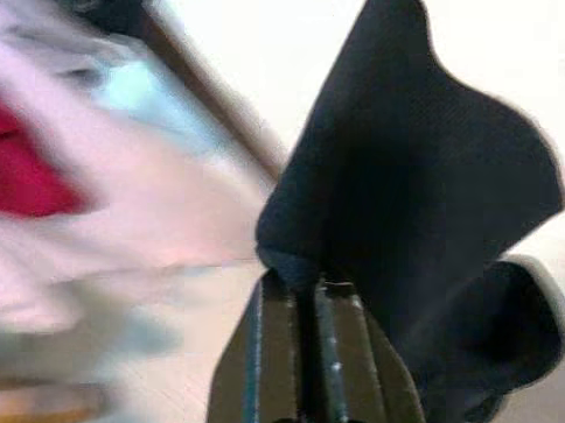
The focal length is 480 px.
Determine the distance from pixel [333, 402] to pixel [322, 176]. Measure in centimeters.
approx. 4.3 cm
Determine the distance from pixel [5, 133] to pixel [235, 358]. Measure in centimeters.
approx. 32.2 cm
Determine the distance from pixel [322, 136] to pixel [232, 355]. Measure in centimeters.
approx. 4.6 cm
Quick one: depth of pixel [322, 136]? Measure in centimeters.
approx. 9.4 cm
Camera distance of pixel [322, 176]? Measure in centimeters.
approx. 9.1 cm
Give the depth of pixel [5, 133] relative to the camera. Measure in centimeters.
approx. 32.1 cm
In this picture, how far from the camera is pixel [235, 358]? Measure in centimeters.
approx. 6.9 cm
